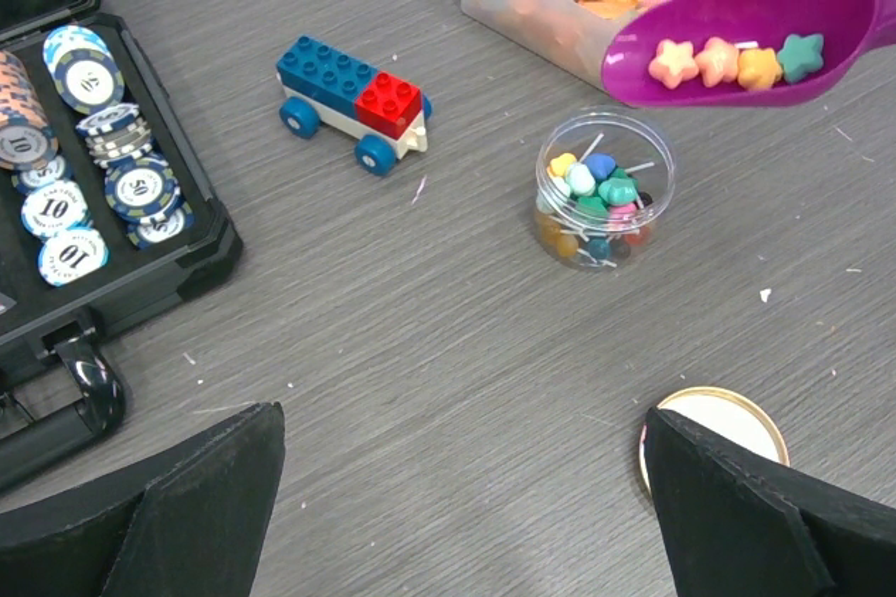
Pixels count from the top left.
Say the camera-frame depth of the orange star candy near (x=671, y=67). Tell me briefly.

That's 283 millimetres.

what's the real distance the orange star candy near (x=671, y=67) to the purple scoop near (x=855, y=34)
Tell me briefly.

The distance is about 80 millimetres.

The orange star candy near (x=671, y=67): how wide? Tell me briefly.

Roughly 21 millimetres.

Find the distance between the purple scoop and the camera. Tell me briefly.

270 millimetres or so.

